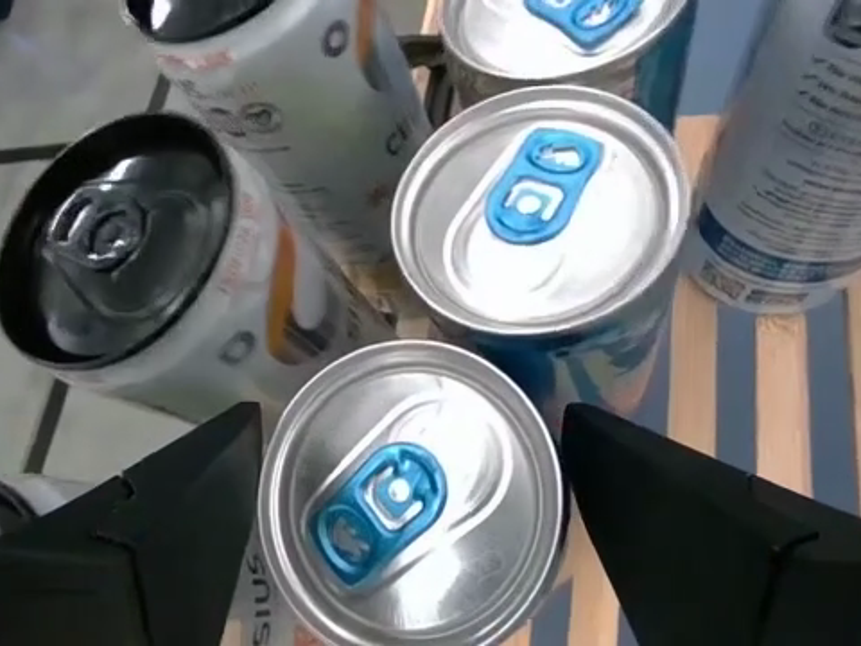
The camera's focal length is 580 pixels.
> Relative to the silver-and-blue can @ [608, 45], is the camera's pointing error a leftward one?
yes
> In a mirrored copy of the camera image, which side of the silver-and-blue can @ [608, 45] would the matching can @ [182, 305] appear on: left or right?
right
